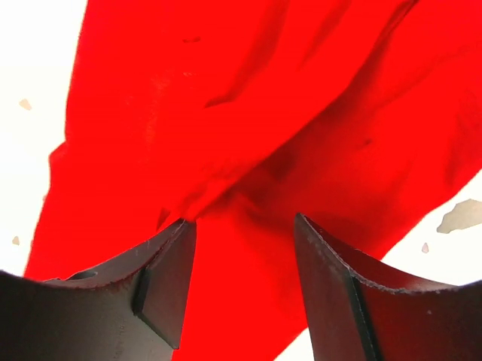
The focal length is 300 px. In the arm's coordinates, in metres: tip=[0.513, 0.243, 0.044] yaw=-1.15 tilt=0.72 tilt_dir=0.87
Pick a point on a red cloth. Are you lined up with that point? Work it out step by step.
Red cloth: pixel (235, 116)
Where the gripper would land, going straight down: (258, 207)
Offset right in the image ≈ -0.009 m
Offset up in the image ≈ 0.050 m
Image right, in the arm's axes = (cos(yaw), sin(yaw)) = (cos(-1.15), sin(-1.15)) = (0.408, -0.913)
Image up, in the arm's axes = (-sin(yaw), cos(yaw)) = (0.913, 0.408)
Move = offset right * image right + offset up * image up = -0.009 * (0.408, -0.913) + 0.050 * (0.913, 0.408) = (0.042, 0.029) m
Target = tip + move = (0.513, 0.243) + (0.042, 0.029) = (0.555, 0.272) m
Length of the move = sqrt(0.042^2 + 0.029^2) = 0.051 m
Lined up (within 0.02 m)? 0.051 >= 0.02, so no
